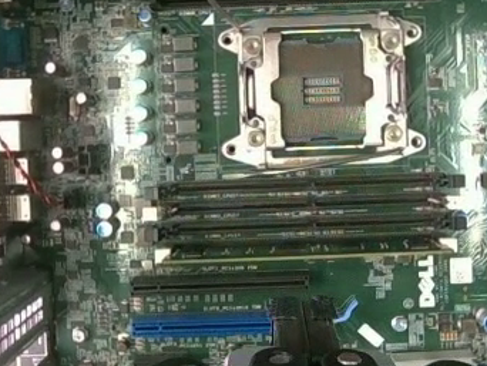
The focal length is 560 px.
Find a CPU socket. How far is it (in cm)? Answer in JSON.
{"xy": [321, 80], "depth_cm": 28.7}
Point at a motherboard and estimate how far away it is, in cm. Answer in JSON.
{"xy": [284, 113], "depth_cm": 28.6}
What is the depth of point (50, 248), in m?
0.292
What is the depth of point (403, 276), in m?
0.290
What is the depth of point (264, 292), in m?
0.290
